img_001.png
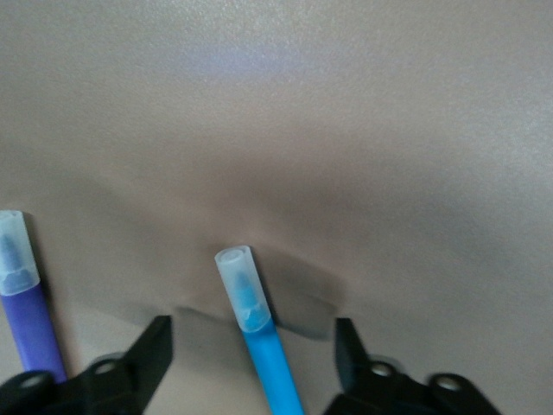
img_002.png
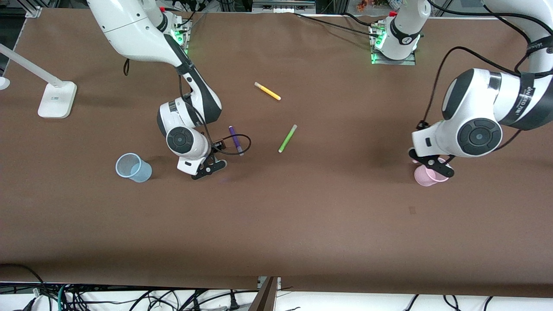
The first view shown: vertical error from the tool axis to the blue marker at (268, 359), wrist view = down 0.7 cm
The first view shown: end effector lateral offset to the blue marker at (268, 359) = right 0.6 cm
